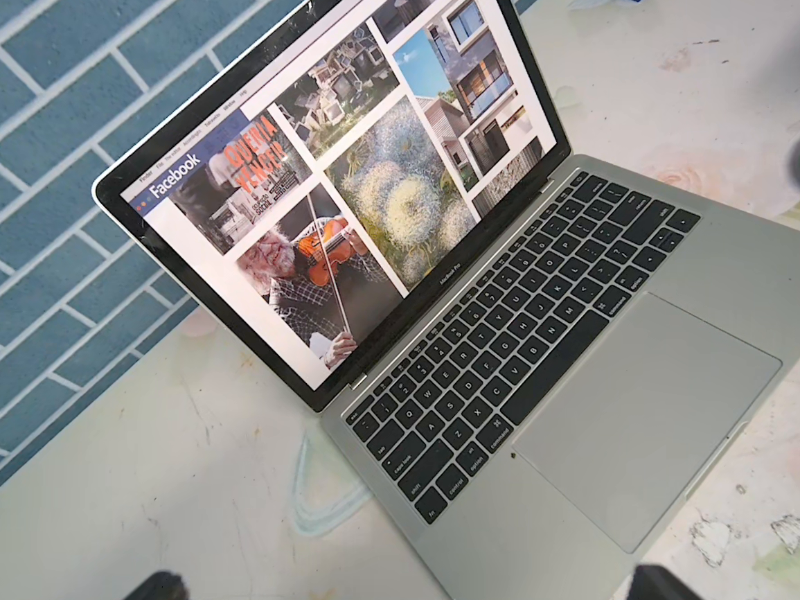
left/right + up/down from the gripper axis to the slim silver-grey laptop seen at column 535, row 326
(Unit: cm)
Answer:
Move the gripper 9.2cm right and 7.6cm down.
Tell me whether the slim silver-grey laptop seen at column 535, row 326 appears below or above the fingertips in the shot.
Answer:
In the shot, the slim silver-grey laptop seen at column 535, row 326 is above the fingertips.
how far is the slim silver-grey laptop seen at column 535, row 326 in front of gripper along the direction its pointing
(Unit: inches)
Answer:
Approx. 9.2in.
